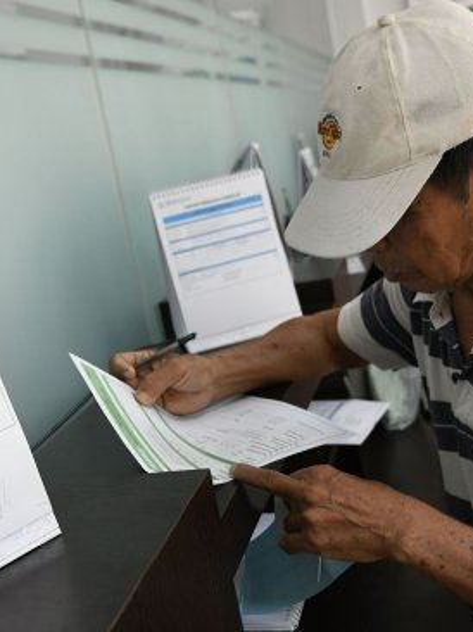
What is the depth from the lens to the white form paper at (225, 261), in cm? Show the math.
Edge pixels: (203, 180), (241, 342)
Actual size across the view ≈ 31.3 cm
Size in the image = √((241 − 203)² + (342 − 180)²) = 166 px
Focal length ≈ 800 px
Depth = focal length × actual size / size in the image = 800 × 31.3 / 166 = 150.8 cm
